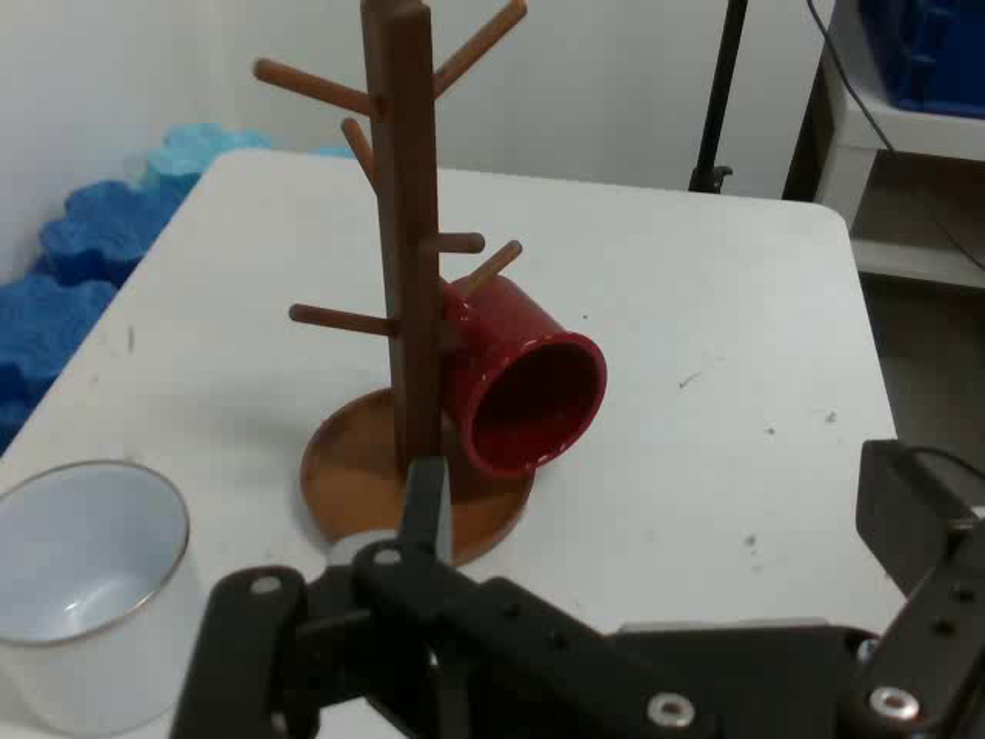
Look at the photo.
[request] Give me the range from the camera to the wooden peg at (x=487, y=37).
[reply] 427 millimeters.
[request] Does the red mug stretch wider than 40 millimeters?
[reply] Yes.
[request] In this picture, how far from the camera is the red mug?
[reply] 603 millimeters.
